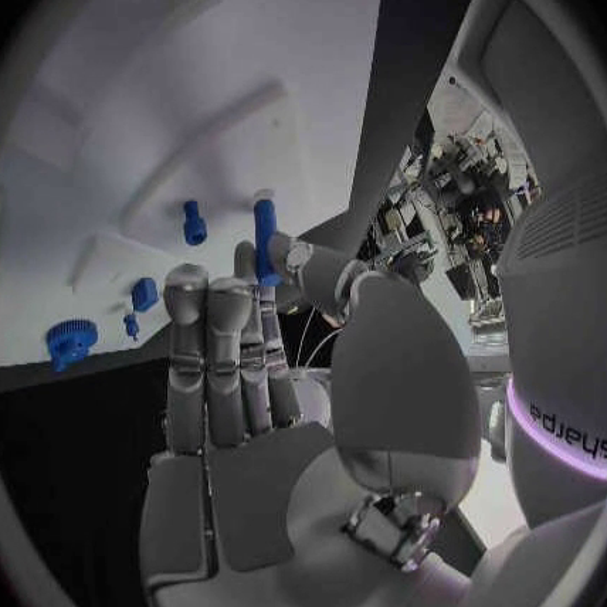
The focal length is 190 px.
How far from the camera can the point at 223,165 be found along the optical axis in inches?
3.56

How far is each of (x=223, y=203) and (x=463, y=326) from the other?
4.128 meters

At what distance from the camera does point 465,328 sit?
282.5 cm

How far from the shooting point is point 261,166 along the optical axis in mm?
108

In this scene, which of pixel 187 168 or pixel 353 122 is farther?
pixel 353 122

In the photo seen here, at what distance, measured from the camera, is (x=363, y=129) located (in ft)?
0.392

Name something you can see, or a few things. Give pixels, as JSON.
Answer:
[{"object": "blue peg", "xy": [265, 236]}]

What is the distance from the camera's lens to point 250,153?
0.094m

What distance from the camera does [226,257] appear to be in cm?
18.8

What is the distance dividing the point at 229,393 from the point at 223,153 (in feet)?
0.317

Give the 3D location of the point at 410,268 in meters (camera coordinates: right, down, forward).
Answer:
(0.813, -0.218, 1.315)

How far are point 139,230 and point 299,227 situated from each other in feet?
0.533

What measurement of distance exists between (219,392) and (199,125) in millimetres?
99

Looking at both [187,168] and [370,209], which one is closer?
[187,168]

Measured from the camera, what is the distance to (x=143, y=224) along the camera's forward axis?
0.289ft

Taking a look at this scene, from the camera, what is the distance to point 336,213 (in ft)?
0.740

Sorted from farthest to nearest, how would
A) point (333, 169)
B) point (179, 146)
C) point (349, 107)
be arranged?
point (333, 169) → point (349, 107) → point (179, 146)

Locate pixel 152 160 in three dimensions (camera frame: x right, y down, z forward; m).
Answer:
(-0.072, -0.056, 0.066)
